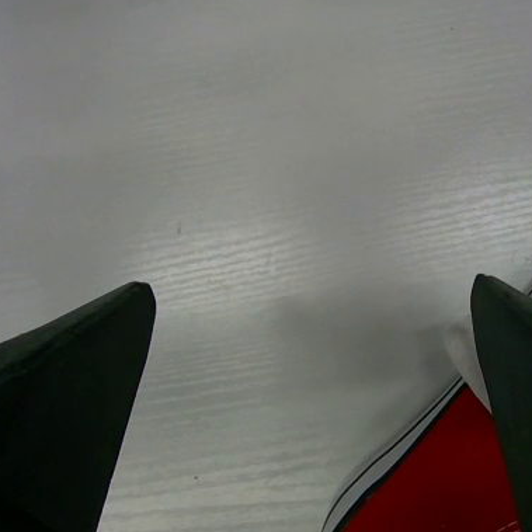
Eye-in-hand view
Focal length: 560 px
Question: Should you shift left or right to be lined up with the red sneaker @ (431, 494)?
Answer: right

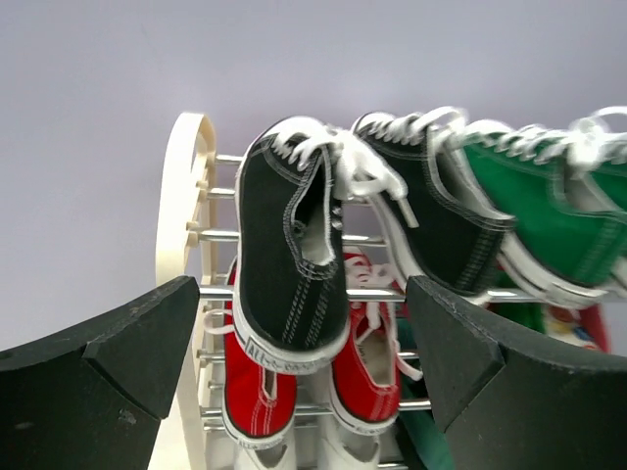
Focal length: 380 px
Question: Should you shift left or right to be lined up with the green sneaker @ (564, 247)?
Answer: right

